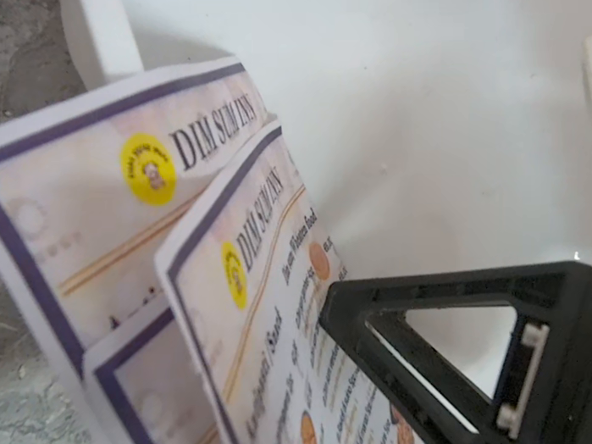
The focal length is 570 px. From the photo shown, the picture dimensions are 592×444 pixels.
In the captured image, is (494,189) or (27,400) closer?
(27,400)

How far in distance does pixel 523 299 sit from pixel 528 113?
168 mm

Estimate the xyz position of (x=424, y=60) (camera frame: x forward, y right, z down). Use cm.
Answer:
(25.4, 5.8, -6.7)

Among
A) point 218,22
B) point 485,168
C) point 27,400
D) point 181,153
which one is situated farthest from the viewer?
point 485,168

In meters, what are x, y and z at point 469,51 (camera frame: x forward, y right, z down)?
(0.269, 0.083, -0.076)

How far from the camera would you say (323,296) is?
0.18 metres

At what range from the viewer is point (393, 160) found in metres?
0.24

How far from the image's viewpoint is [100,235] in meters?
0.09

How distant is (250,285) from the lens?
0.403ft

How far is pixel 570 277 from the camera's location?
0.14 meters

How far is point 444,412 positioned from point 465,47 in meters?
0.17

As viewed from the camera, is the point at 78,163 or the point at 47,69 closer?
the point at 78,163

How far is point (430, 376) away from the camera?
0.543ft

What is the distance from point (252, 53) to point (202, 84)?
0.07 meters

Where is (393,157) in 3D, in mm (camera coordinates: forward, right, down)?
(240, 42, -25)

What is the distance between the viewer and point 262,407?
11.1 centimetres

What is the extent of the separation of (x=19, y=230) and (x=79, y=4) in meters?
0.05

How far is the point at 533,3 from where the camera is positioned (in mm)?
272

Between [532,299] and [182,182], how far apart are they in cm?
9.1

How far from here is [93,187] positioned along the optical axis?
0.311 feet

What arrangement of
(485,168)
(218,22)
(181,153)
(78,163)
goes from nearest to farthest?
(78,163), (181,153), (218,22), (485,168)

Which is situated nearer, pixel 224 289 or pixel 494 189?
pixel 224 289

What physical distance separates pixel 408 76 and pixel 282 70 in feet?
0.21
